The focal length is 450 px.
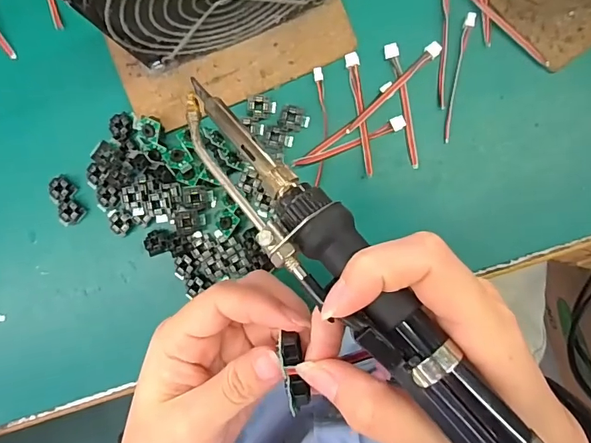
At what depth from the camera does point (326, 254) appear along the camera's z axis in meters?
0.160

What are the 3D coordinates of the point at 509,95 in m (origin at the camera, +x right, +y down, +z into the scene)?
(0.129, -0.077, 0.274)

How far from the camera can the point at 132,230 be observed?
293 millimetres

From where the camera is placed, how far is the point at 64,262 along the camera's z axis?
303mm

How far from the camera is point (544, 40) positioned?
0.268m

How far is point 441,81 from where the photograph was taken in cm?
27.6

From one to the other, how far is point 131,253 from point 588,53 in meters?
0.308

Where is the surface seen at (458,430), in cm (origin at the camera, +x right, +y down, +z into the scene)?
(5.2, 6.7, 14.5)

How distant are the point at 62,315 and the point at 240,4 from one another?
0.757 feet

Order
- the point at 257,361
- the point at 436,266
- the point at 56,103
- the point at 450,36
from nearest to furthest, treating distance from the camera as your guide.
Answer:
the point at 436,266 → the point at 257,361 → the point at 450,36 → the point at 56,103

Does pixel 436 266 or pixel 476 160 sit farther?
pixel 476 160

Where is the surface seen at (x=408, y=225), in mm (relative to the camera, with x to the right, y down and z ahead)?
(71, 3, 284)

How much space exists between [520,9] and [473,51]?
0.036 m

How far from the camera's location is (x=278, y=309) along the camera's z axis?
177 millimetres

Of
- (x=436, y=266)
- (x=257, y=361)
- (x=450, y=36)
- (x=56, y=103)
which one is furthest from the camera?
(x=56, y=103)

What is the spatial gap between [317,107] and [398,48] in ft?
0.196

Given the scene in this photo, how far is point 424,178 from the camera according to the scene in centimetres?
28.1

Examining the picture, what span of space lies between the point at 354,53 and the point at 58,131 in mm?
203

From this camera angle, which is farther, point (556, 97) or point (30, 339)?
point (30, 339)

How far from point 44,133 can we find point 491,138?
0.290m

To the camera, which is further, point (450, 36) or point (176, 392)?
point (450, 36)

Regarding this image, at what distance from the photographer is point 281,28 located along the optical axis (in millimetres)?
280

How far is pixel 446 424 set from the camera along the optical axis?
146 mm
